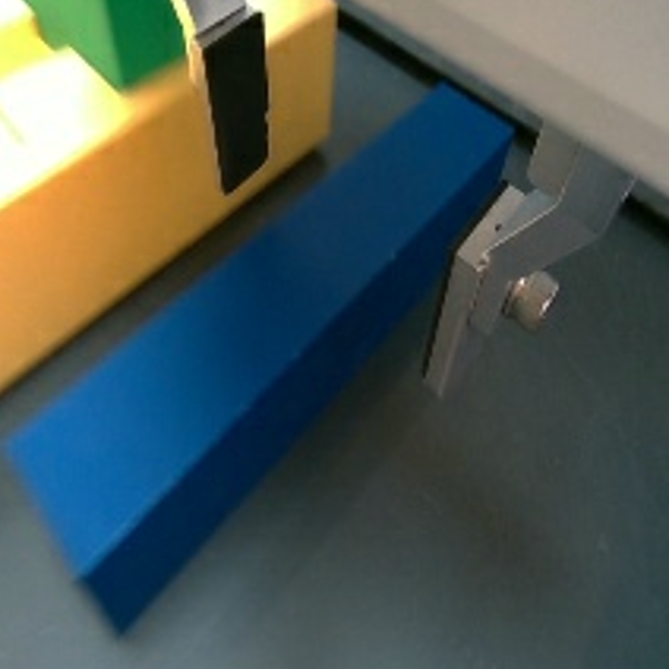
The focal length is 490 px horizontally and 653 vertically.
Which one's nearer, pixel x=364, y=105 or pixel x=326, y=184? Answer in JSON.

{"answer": "pixel x=326, y=184"}

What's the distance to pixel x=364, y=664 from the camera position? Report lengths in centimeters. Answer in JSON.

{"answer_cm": 14}

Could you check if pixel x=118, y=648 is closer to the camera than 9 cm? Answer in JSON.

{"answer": false}

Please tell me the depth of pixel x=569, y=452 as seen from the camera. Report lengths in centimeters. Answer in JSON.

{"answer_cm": 18}

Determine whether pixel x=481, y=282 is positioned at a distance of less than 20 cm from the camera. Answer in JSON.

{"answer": true}

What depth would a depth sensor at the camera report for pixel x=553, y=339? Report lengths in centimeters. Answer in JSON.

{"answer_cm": 20}

